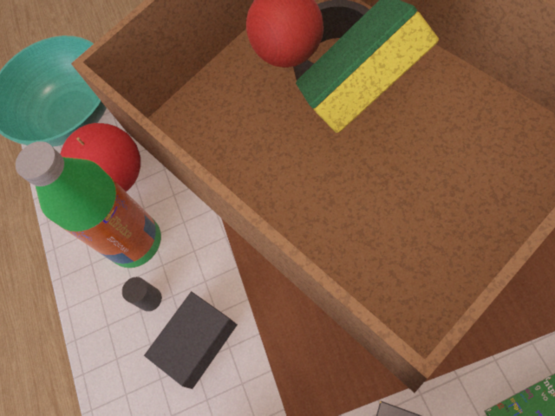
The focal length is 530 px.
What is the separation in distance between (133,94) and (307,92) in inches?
7.71

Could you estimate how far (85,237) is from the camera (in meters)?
0.45

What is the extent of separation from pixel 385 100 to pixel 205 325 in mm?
289

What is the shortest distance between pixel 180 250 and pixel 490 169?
0.31 m

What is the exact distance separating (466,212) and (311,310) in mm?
168

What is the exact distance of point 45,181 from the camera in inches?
15.12

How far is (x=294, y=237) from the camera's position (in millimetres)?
508

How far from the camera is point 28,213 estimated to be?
5.509 feet

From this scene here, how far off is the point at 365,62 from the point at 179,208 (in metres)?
0.24

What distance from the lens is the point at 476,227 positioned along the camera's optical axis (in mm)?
482

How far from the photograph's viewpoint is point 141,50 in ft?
1.73

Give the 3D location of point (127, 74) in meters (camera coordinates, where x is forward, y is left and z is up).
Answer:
(0.531, 0.150, 0.134)

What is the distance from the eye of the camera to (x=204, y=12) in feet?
1.82

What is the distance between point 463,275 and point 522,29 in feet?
0.73

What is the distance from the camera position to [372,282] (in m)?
0.48

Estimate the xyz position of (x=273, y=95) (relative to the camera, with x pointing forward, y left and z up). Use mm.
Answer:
(577, 4, 122)

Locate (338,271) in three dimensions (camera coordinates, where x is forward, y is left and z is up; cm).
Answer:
(48.8, -5.6, -5.8)

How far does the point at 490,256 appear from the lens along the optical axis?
47.0 centimetres
